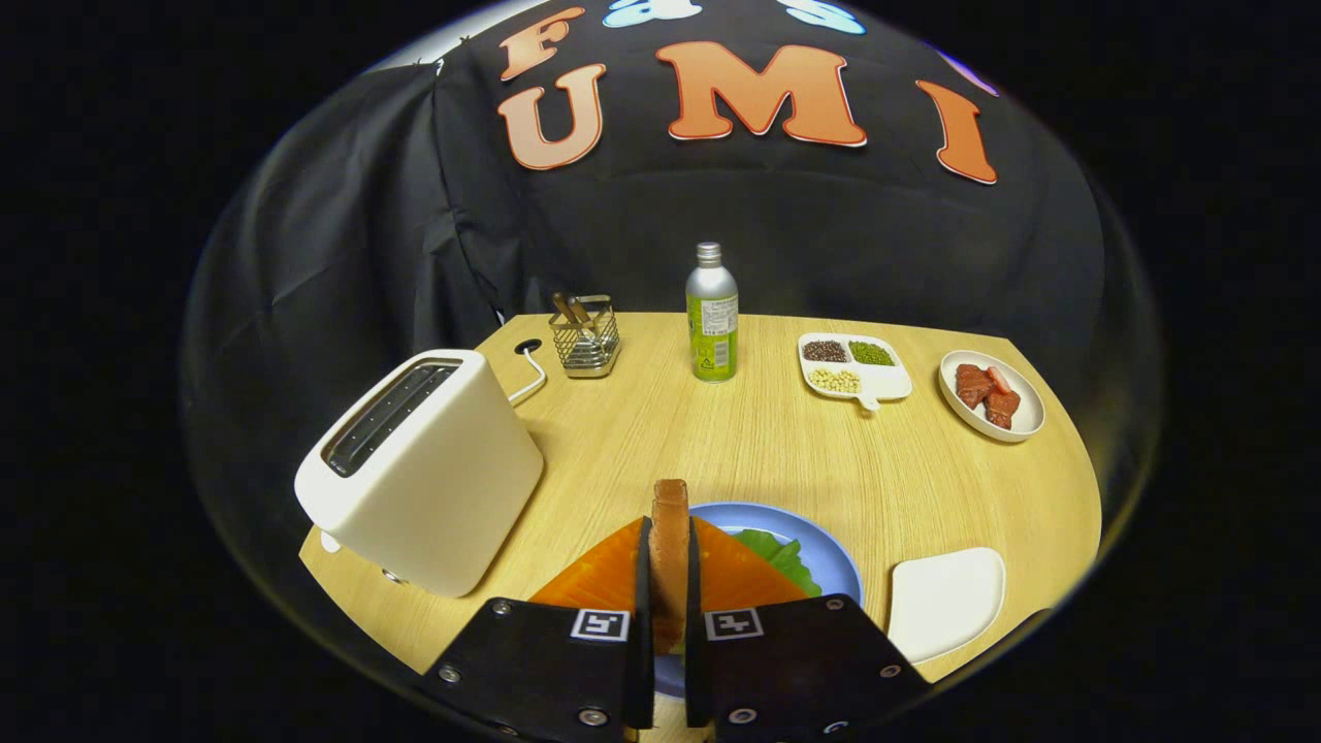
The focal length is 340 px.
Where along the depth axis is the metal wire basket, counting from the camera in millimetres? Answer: 461 mm.
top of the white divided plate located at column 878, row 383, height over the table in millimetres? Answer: 19 mm.
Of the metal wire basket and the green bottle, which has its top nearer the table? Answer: The metal wire basket.
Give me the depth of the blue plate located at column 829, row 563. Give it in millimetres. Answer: 208 mm.
